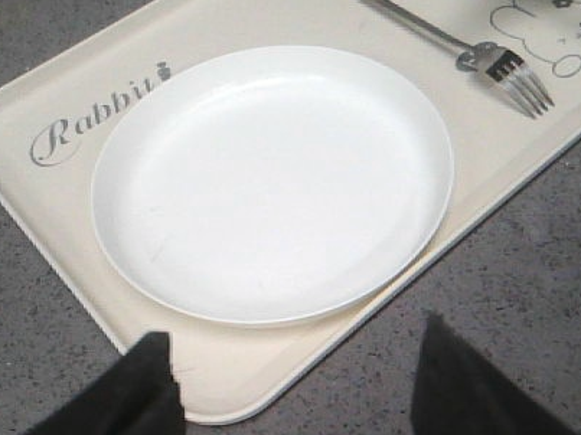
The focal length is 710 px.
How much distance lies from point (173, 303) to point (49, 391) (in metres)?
0.065

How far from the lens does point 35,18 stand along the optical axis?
49.3 cm

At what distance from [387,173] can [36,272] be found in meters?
0.184

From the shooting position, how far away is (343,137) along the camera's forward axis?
38.5 centimetres

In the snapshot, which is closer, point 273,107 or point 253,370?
point 253,370

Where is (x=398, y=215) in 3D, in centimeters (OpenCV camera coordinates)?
(5.4, -0.1, 34.8)

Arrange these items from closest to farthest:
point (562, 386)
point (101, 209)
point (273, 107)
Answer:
point (562, 386) < point (101, 209) < point (273, 107)

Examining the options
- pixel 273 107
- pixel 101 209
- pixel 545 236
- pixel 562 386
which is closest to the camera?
pixel 562 386

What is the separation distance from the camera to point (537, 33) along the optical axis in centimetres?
41.9

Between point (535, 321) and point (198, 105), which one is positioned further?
point (198, 105)

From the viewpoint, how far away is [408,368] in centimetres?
30.3

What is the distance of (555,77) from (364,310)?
187 millimetres

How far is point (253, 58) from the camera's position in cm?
41.8

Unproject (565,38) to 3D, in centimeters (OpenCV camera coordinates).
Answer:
(16.1, -10.5, 41.4)

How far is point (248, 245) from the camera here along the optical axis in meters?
0.349

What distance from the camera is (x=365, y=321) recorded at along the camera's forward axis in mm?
319

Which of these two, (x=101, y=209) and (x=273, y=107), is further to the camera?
(x=273, y=107)

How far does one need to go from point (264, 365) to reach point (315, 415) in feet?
0.105

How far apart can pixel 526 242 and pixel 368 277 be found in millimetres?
78

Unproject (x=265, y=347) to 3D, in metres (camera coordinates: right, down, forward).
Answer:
(-0.011, 0.058, 0.316)

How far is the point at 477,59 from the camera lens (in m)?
0.405

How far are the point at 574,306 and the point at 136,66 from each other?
11.47 inches

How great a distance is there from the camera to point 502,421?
87 mm
